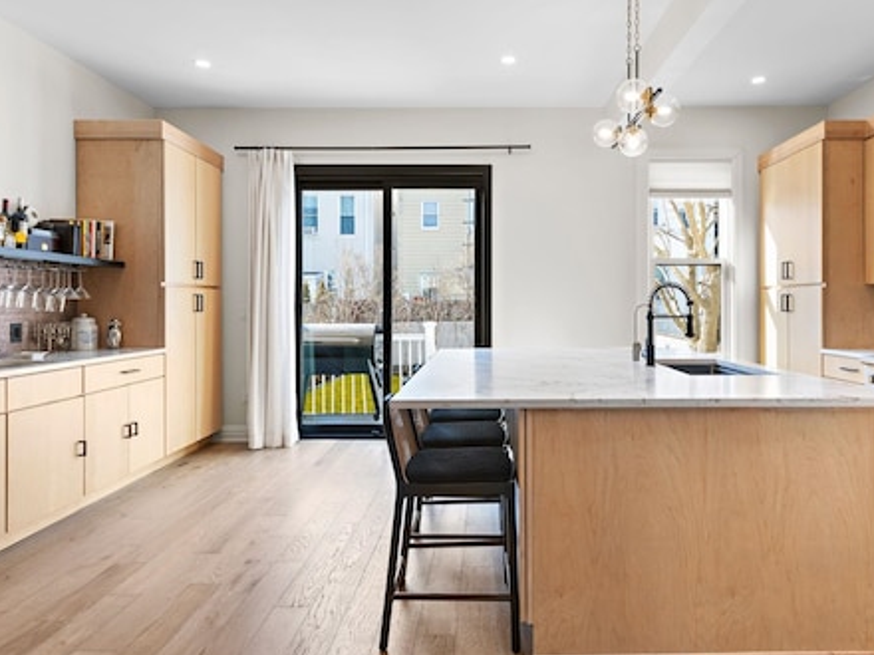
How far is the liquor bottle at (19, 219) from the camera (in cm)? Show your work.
Edges: (17, 197), (21, 248)
Real size ≈ 28.3 cm
Size in the image = √((21 - 17)² + (248 - 197)²) = 51 px
Focal length ≈ 700 px
Depth = focal length · real size / size in the image = 700 · 28.3 / 51 = 388.4 cm
